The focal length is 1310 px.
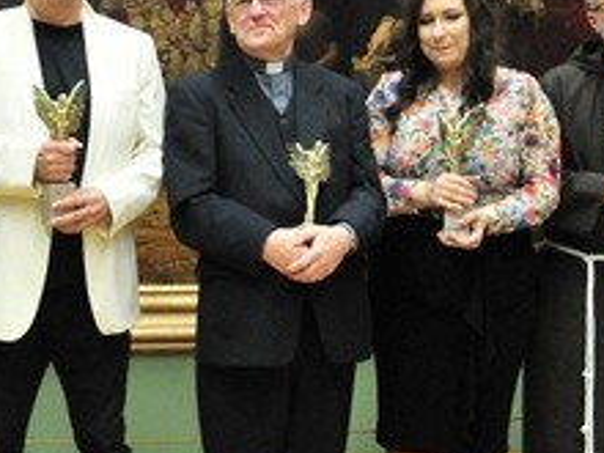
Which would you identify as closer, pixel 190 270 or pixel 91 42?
pixel 91 42

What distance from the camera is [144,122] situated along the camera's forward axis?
3.98m

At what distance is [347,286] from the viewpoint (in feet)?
13.5

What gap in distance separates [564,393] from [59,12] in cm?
207

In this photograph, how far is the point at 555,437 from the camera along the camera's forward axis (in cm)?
450

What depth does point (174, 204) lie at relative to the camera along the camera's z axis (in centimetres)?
402

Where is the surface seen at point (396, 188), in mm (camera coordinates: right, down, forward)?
(292, -120, 4233)

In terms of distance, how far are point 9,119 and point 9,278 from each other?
476 mm

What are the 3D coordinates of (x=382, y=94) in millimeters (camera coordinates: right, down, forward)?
(259, -433, 4411)

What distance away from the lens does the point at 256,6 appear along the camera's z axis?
398 centimetres

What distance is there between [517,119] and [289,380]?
109 cm

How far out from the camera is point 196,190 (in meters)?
3.98

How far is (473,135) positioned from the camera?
13.5 feet

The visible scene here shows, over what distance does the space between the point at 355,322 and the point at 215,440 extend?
0.58 m

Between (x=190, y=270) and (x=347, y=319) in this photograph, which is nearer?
(x=347, y=319)

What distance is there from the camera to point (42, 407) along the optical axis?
609cm

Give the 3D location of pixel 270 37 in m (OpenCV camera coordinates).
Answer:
(-0.10, -0.57, 4.01)

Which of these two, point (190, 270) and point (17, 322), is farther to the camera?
point (190, 270)

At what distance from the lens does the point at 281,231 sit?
12.8 ft

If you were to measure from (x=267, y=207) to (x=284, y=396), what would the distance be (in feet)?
1.99

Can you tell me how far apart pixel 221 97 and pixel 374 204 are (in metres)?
0.58
